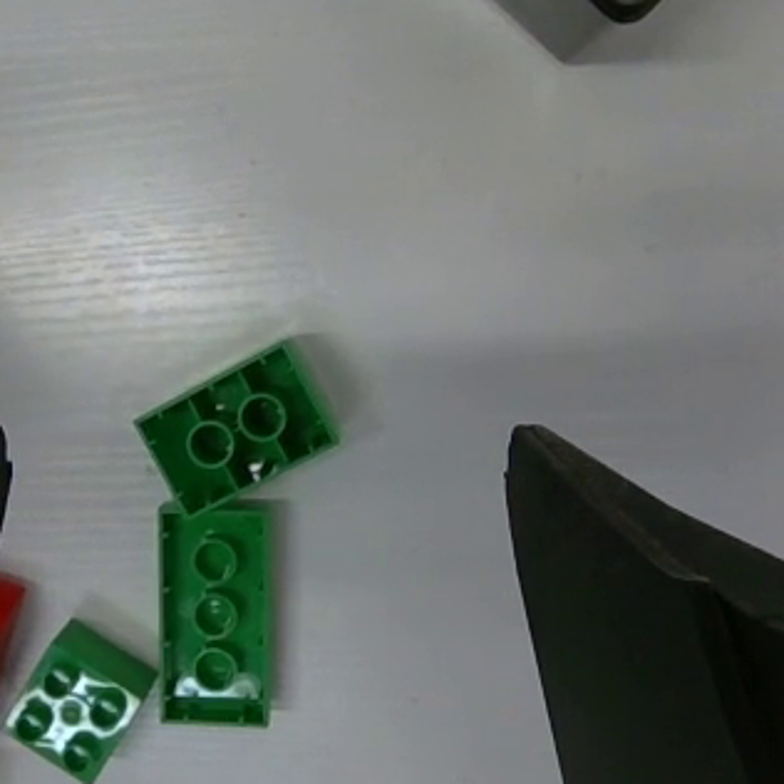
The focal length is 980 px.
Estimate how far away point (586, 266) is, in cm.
27.4
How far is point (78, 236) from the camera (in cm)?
28.6
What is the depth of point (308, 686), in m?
0.29
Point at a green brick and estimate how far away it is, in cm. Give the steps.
Location: (254, 423)
Edges: (161, 470), (315, 390)
Apparent span = sqrt((315 - 161)^2 + (470 - 390)^2) = 174 px
True span ≈ 4.8 cm
Depth = focal length * true span / apparent span = 980 * 4.8 / 174 = 27.0 cm
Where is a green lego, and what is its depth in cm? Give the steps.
Location: (214, 554)
Edges: (215, 509), (215, 723)
Apparent span = 723 - 509 = 214 px
True span ≈ 6.3 cm
Depth = focal length * true span / apparent span = 980 * 6.3 / 214 = 28.9 cm
